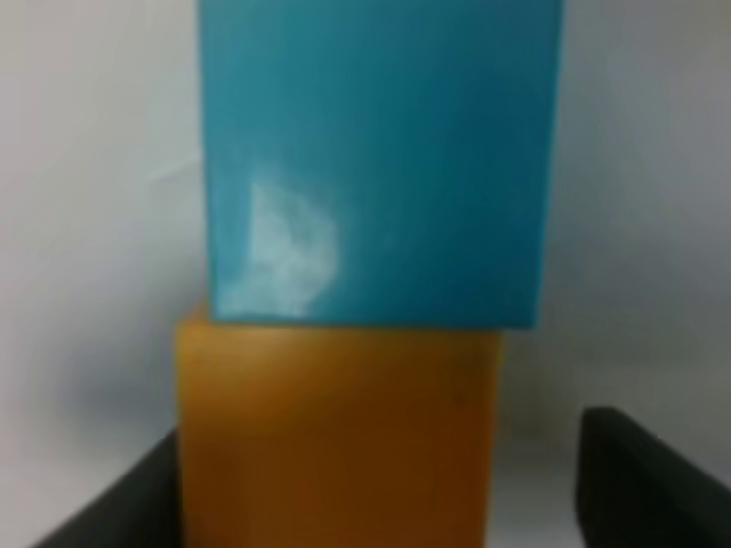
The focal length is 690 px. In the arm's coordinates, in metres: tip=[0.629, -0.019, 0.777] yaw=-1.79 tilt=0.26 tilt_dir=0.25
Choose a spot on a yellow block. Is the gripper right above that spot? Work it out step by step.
Yellow block: at (328, 436)
Spot straight below the gripper: (382, 448)
Gap right in the image ~ -0.007 m
Gap up in the image ~ 0.011 m
Image right, in the arm's axes = (cos(yaw), sin(yaw)) = (cos(-1.79), sin(-1.79)) = (-0.217, -0.976)
Image up, in the arm's axes = (-sin(yaw), cos(yaw)) = (0.976, -0.217)
Move = gap right * image right + gap up * image up = -0.007 * (-0.217, -0.976) + 0.011 * (0.976, -0.217) = (0.012, 0.004) m
Target = tip + move = (0.629, -0.019) + (0.012, 0.004) = (0.641, -0.015) m
Length of the move = sqrt(0.012**2 + 0.004**2) = 0.013 m
Lined up (within 0.02 m)? 0.013 < 0.02, so yes
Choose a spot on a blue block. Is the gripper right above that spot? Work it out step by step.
Blue block: at (377, 130)
Spot straight below the gripper: (382, 448)
Gap right in the image ~ 0.000 m
Gap up in the image ~ 0.053 m
Image right, in the arm's axes = (cos(yaw), sin(yaw)) = (cos(-1.79), sin(-1.79)) = (-0.217, -0.976)
Image up, in the arm's axes = (-sin(yaw), cos(yaw)) = (0.976, -0.217)
Move = gap right * image right + gap up * image up = 0.000 * (-0.217, -0.976) + 0.053 * (0.976, -0.217) = (0.052, -0.012) m
Target = tip + move = (0.629, -0.019) + (0.052, -0.012) = (0.681, -0.031) m
Length of the move = sqrt(0.052**2 + (-0.012)**2) = 0.053 m
Lined up (within 0.02 m)? 0.053 >= 0.02, so no
